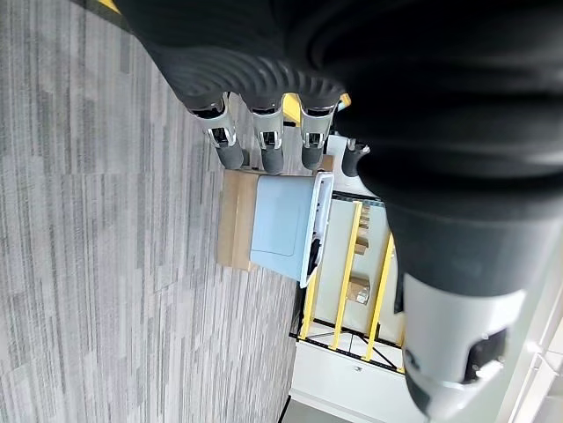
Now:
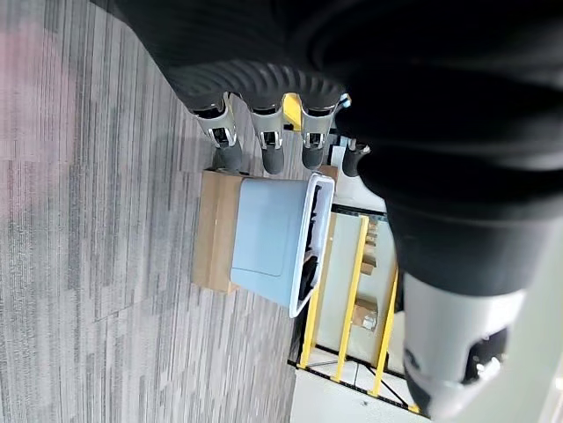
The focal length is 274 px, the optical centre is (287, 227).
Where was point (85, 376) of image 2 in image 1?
[147, 335]
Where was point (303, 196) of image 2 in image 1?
[311, 191]
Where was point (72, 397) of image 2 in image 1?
[138, 351]
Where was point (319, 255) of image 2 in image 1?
[321, 238]
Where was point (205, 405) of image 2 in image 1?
[226, 366]
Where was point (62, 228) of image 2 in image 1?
[133, 222]
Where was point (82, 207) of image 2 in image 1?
[145, 205]
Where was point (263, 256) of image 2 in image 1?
[278, 239]
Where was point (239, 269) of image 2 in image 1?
[257, 250]
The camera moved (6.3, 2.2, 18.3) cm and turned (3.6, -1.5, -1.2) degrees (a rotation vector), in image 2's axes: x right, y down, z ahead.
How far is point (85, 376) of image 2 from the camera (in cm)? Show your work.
In image 1: (147, 335)
Lens distortion: small
Without the rotation = (147, 335) rotated by (-3.6, 1.5, 1.2) degrees = (150, 351)
Shift in x = 150 - 85 = 65 px
Pixels from centre = 150 - 287 = -137 px
Depth = (focal length * move right - pixels from centre * move ahead) / shift = (274 * 6.3 - (-137) * 18.3) / 65 = (1726.2 - (-2507.1)) / 65 = 4233.3 / 65 = 65.1 cm
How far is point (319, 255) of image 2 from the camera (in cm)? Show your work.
In image 1: (321, 238)
Lens distortion: small
Without the rotation = (321, 238) rotated by (-3.6, 1.5, 1.2) degrees = (328, 256)
Shift in x = 328 - 319 = 9 px, too small to triangulate
Depth ≈ 105.5 cm
